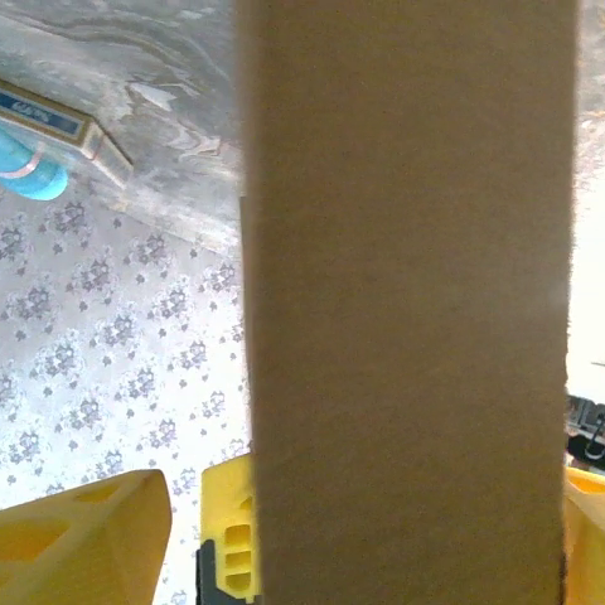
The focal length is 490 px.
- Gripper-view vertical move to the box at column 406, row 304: Up
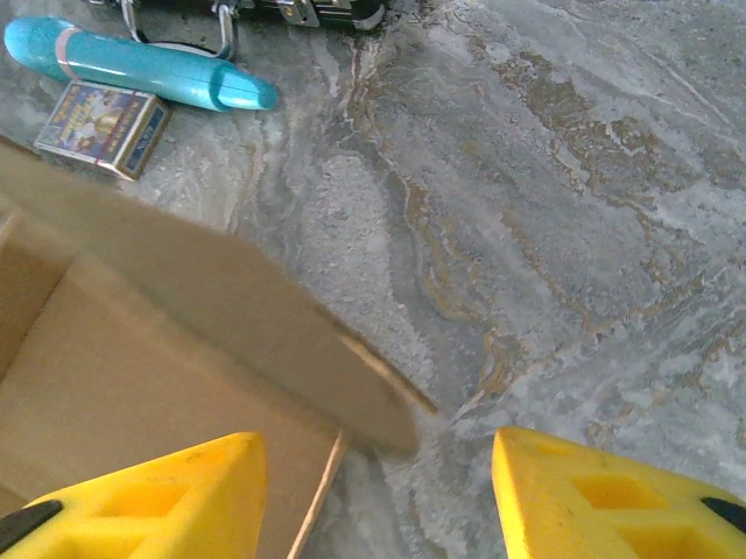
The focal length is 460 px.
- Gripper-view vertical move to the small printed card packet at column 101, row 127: Up
